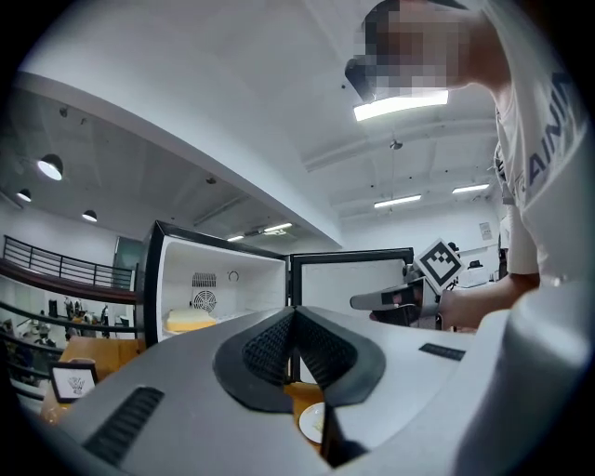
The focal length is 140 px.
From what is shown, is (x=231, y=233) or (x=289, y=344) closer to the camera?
(x=289, y=344)

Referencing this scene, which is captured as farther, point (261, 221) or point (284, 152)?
point (261, 221)

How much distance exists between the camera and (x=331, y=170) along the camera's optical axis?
3.038m

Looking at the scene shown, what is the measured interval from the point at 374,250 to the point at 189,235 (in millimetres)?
489

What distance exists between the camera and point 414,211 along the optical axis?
396.0 cm

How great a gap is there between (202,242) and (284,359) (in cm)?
25.8

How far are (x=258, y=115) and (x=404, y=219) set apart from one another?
5070 mm

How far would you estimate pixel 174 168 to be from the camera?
207.8 centimetres

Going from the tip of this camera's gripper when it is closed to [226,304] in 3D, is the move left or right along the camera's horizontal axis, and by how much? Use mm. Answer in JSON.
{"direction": "left", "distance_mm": 270}

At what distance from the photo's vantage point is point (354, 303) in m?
0.225

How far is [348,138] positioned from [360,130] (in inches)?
11.15

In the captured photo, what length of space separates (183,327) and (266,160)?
2.057 meters

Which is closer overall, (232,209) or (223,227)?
(232,209)

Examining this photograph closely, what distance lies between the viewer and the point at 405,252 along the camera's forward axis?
14.87 inches

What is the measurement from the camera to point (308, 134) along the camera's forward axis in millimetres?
2293

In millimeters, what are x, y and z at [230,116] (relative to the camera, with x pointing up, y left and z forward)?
(1464, 777, 1284)

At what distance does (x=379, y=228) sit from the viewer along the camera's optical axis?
4407 mm

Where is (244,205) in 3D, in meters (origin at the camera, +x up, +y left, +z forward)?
(0.884, 1.363, 3.670)

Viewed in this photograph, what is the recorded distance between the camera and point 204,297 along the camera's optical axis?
0.402m

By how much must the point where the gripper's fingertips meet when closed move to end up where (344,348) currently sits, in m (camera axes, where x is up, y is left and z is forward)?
(0.001, -0.016, -0.055)

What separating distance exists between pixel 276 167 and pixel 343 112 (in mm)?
1527

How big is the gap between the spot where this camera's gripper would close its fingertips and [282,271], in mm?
386

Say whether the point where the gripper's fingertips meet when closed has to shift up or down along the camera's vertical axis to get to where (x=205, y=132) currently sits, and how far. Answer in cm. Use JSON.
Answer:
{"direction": "up", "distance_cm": 107.2}

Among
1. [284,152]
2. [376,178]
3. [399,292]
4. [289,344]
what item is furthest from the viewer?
[376,178]

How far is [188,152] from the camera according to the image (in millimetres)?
956

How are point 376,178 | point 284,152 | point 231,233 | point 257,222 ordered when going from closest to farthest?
1. point 284,152
2. point 376,178
3. point 257,222
4. point 231,233

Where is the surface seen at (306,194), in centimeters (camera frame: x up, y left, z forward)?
(88.6, -23.3, 278.1)
